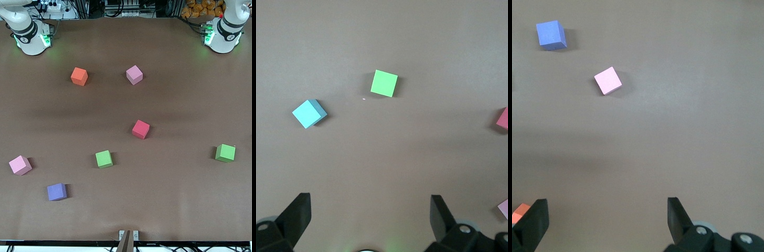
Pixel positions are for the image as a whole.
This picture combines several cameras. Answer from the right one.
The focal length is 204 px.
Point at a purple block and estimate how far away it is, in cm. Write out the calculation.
Location: (551, 35)
Opposite edges: (538, 38), (564, 33)
Span in the image = √((564 − 538)² + (38 − 33)²) = 26 px
True span ≈ 7.7 cm
Depth = focal length × true span ÷ span in the image = 204 × 7.7 ÷ 26 = 60.4 cm
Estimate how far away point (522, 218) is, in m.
0.123
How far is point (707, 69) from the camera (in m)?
0.631
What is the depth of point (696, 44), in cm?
62.4
